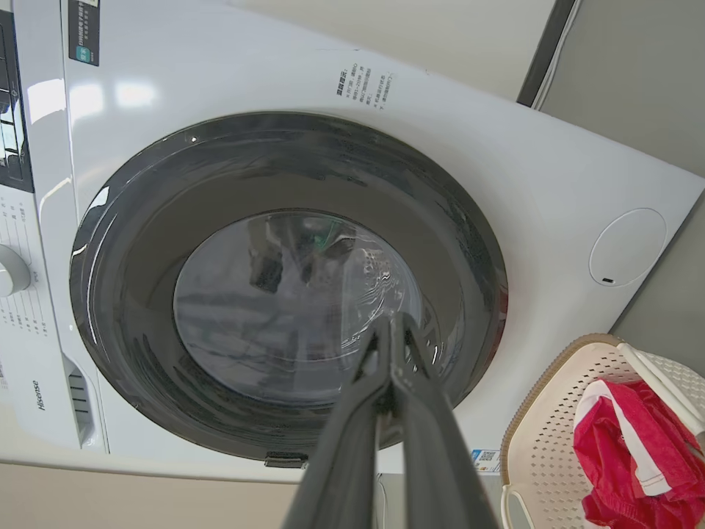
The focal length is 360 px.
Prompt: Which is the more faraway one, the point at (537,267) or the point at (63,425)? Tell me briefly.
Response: The point at (63,425) is further away.

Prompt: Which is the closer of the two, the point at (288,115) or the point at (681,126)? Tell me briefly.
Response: The point at (288,115) is closer to the camera.

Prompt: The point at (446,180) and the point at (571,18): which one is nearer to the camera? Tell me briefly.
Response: The point at (446,180) is closer.

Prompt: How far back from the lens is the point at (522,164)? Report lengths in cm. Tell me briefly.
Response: Around 37.5 cm.

